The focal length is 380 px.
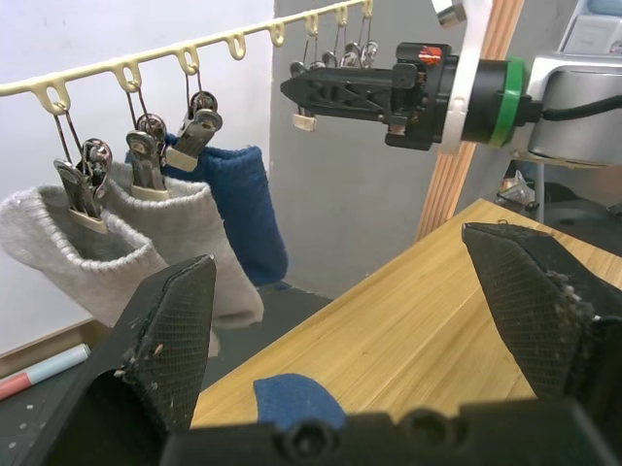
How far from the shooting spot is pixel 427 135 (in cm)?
23.3

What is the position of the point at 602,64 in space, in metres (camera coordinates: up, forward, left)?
(0.085, 0.194, -0.149)

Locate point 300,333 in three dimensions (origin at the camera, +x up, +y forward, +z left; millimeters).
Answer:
(-97, 364, 9)

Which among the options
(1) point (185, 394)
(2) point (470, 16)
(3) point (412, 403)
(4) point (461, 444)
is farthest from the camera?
(3) point (412, 403)

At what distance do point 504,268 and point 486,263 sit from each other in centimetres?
1.0

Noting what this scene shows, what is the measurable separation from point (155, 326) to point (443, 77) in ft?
0.70

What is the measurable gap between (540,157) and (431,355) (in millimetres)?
214

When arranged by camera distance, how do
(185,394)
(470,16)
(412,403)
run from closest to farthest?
(185,394), (470,16), (412,403)

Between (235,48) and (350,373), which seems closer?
(235,48)

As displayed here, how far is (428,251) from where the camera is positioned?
50.2 cm

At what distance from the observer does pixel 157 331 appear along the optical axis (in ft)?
0.23

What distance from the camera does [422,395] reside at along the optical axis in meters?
0.32

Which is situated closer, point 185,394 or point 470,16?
point 185,394

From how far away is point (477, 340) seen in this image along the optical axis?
383mm

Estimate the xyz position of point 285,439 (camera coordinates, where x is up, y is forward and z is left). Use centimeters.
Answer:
(-2.9, 5.3, 0.4)

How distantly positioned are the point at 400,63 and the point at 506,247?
0.16 meters

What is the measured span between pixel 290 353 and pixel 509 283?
0.931 feet

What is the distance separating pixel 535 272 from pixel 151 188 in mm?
186

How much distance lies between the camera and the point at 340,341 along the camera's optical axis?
0.36 meters

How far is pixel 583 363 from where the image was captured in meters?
0.06

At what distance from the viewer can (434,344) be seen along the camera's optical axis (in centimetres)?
37.3

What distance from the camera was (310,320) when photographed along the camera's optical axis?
0.38 m

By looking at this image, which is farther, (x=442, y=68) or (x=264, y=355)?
(x=264, y=355)
